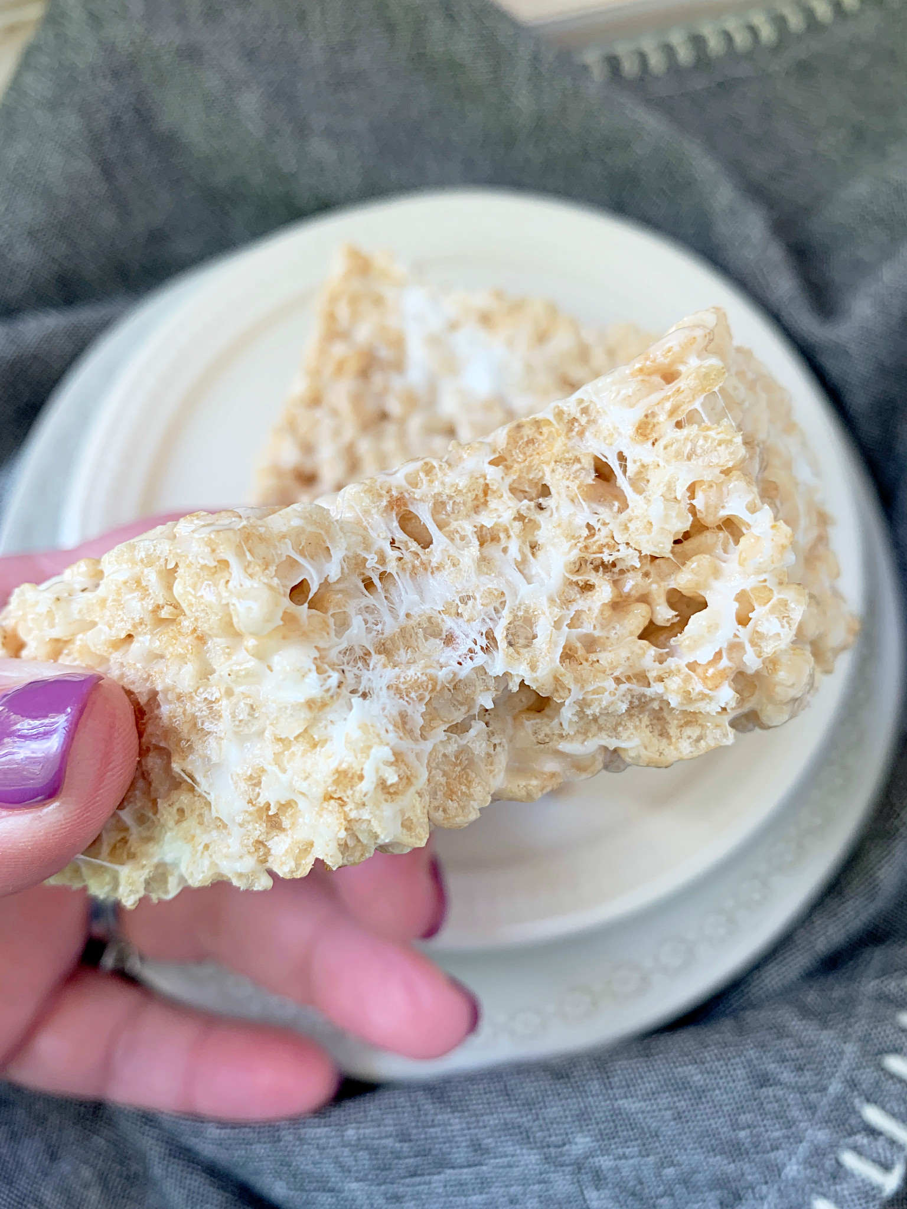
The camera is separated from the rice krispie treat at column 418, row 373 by 270 mm.
